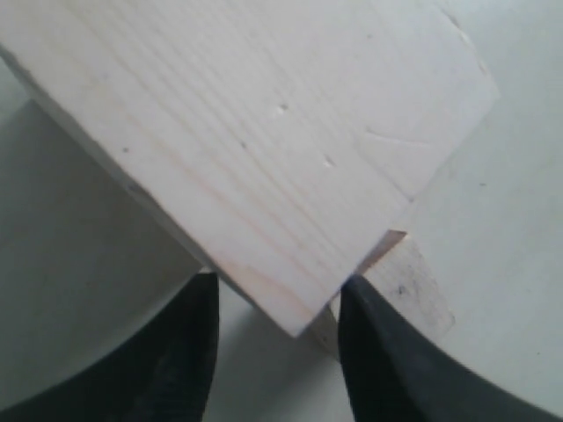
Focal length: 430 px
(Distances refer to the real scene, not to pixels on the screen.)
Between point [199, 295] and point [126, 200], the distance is 6.5 centimetres.
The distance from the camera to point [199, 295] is 10.0 centimetres.
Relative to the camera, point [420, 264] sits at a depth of 15.3 centimetres.
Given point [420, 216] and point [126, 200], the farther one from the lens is point [420, 216].
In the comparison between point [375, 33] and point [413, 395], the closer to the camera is point [413, 395].
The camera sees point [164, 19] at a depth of 7.6 centimetres.
